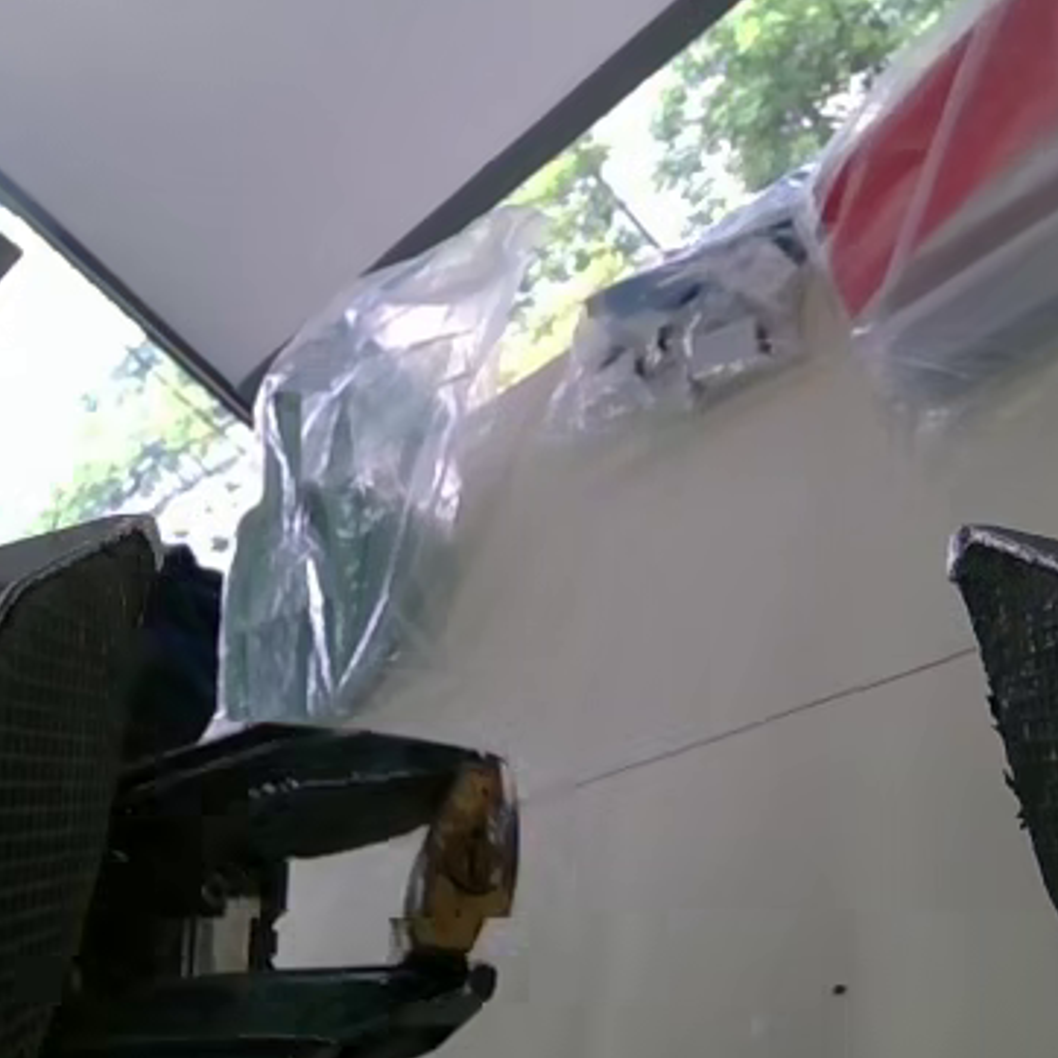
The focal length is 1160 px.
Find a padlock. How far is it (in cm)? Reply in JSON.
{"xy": [460, 857], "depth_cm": 15.9}
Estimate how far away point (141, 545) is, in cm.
9.6
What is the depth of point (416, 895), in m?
0.159
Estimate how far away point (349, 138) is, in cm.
83.4
